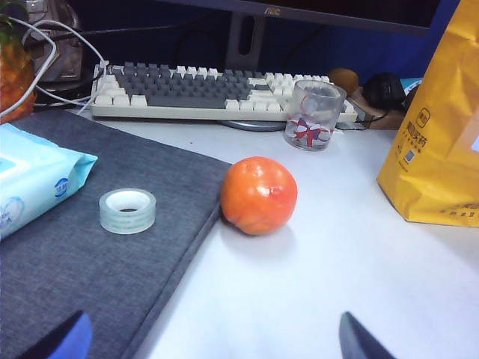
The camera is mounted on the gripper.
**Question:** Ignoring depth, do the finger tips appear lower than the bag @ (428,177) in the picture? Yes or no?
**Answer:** yes

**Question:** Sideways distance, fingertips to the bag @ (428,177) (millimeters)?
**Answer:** right by 214

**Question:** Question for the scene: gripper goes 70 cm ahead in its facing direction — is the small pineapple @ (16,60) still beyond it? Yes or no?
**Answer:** no

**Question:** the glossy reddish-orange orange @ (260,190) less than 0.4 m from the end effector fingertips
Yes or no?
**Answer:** yes

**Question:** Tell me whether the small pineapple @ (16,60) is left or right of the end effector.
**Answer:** left

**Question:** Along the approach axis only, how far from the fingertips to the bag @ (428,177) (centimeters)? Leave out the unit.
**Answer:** 27.8

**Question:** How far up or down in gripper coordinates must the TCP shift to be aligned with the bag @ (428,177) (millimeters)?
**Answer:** down by 106

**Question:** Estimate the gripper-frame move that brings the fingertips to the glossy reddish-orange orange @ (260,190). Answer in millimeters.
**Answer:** right by 20, then down by 76, then forward by 197

